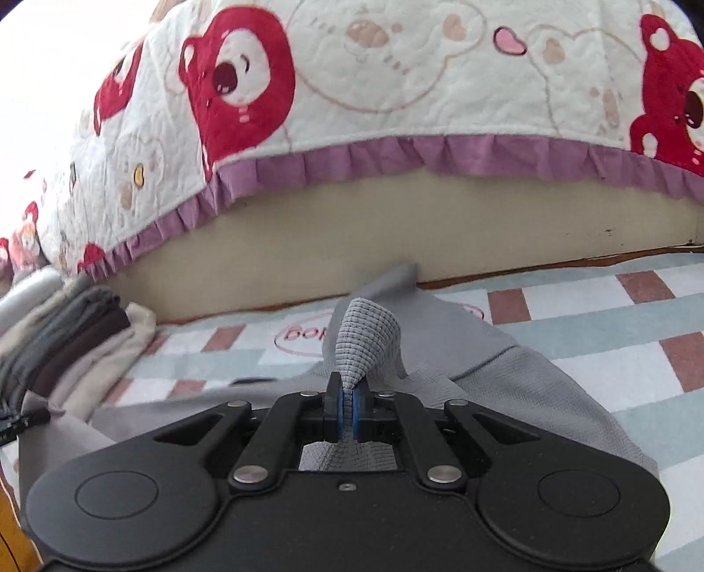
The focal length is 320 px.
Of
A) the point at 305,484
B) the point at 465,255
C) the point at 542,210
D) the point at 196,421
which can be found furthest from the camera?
the point at 465,255

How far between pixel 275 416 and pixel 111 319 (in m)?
0.633

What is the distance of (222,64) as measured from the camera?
1.094 ft

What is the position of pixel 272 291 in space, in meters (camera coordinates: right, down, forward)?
(-0.119, -0.027, 0.547)

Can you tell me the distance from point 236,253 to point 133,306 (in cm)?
29.6

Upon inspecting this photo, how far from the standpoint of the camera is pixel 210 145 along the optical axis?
1.238 ft

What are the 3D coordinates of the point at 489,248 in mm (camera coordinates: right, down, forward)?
(198, -79, 408)

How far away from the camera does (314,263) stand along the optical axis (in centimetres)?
49.5

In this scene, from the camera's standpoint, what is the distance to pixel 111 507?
0.039 meters

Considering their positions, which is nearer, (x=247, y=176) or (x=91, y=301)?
(x=247, y=176)

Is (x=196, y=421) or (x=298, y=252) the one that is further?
(x=298, y=252)

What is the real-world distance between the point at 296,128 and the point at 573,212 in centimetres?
37.7

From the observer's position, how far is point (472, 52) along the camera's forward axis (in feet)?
0.863

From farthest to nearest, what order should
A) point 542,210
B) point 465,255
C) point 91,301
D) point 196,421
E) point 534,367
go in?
point 91,301 → point 465,255 → point 542,210 → point 534,367 → point 196,421

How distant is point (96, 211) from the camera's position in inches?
21.75

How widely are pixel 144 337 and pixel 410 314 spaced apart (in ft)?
1.788

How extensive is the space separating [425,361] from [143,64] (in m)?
0.657

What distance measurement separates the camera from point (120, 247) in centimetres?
57.2

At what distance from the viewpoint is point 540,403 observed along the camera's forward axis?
20.2 centimetres

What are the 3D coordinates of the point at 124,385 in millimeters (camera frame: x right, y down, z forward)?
(-406, 146, 502)

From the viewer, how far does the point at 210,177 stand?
0.405m

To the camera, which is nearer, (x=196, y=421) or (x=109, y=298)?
(x=196, y=421)

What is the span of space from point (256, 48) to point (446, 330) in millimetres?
428
